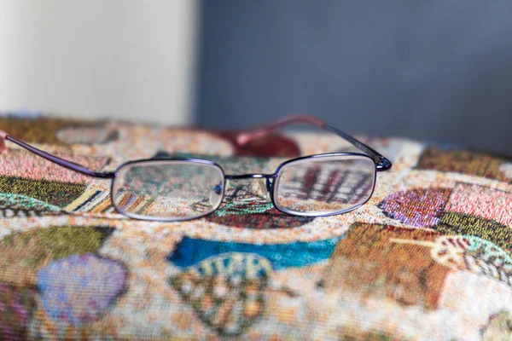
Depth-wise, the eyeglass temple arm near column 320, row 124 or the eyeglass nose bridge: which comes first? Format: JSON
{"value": "eyeglass nose bridge"}
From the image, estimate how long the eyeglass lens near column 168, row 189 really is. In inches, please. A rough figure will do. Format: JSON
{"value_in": 2}
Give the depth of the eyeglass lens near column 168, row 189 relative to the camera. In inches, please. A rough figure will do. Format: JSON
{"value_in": 14}
